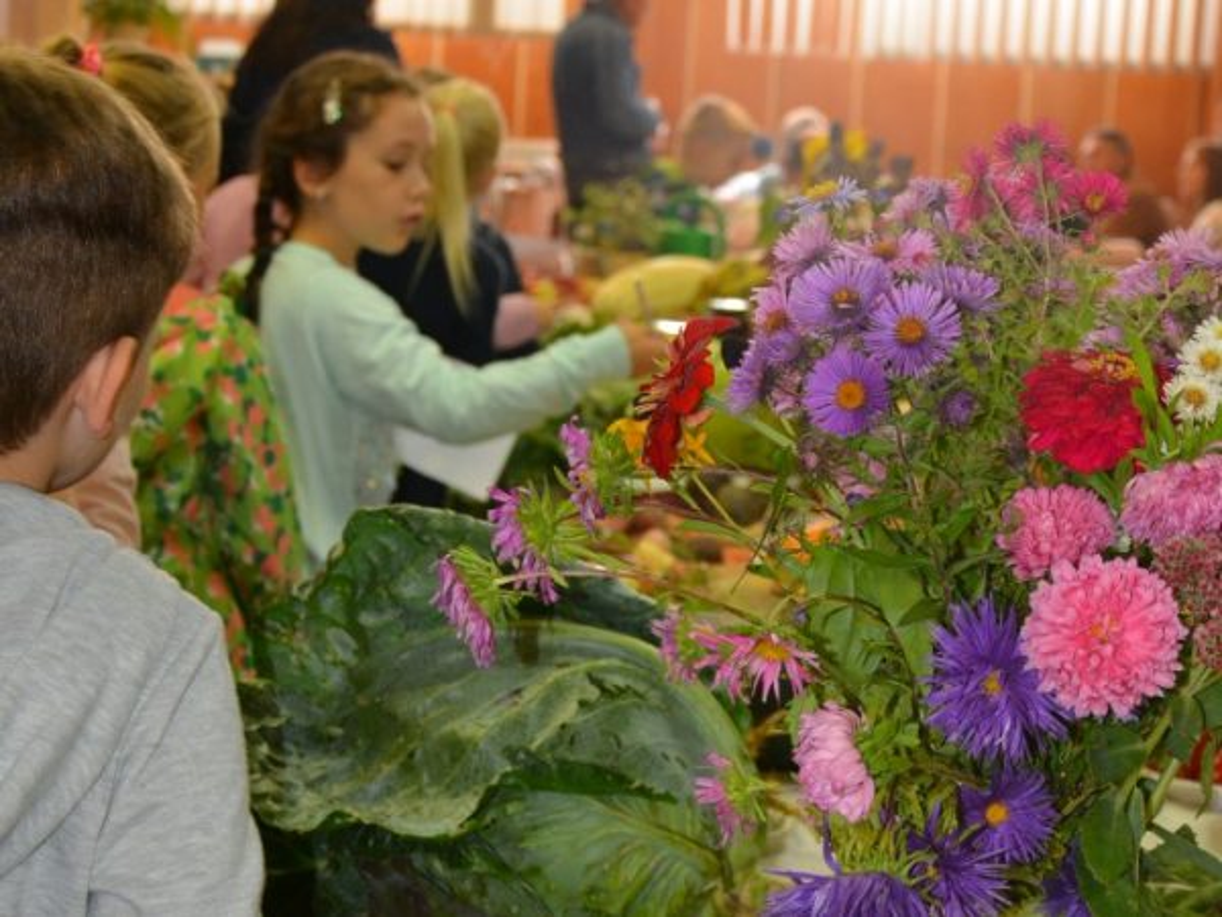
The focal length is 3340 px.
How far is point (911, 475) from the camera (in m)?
2.50
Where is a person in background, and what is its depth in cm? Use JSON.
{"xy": [204, 394], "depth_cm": 362.0}
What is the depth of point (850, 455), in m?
2.51
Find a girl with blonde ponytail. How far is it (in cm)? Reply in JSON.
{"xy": [461, 255], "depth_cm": 458.5}
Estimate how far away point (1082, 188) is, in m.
2.61
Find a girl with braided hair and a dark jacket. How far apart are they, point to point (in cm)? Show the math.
Girl with braided hair: pixel (353, 320), depth ≈ 398.9 cm
Dark jacket: pixel (447, 314), depth ≈ 461.5 cm
Offset across the image ≈ 8.8 cm
Depth offset = 461.5 - 398.9 = 62.6 cm
Distance = √(offset across the image² + depth offset²) = √(8.8² + 62.6²) = 63.2 cm
